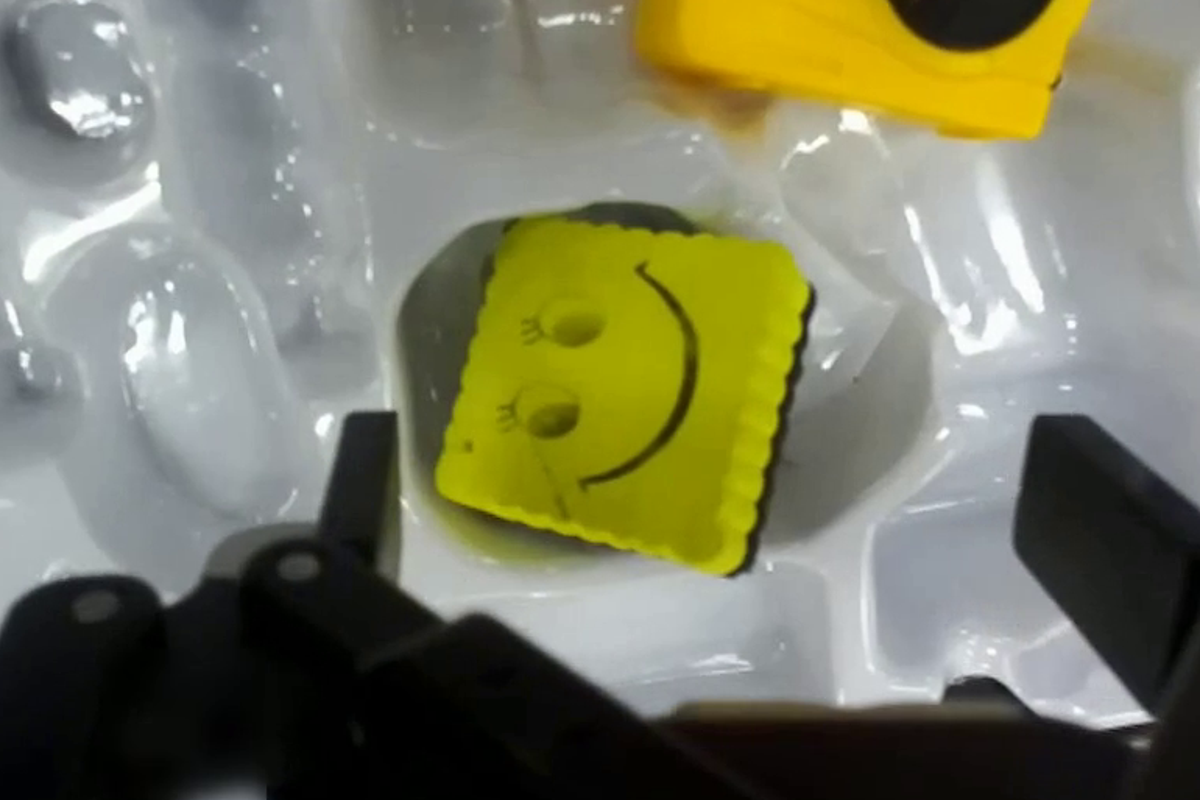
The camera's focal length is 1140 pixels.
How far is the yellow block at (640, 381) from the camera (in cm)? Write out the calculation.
Physical size: about 5.0 cm
Opposite edges: (475, 339), (781, 418)
Size in the image = sqrt((781 - 475)^2 + (418 - 339)^2) = 316 px
Depth = focal length * physical size / size in the image = 1140 * 5.0 / 316 = 18.0 cm
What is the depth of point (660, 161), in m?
0.178
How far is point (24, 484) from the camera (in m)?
0.187
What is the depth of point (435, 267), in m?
0.190
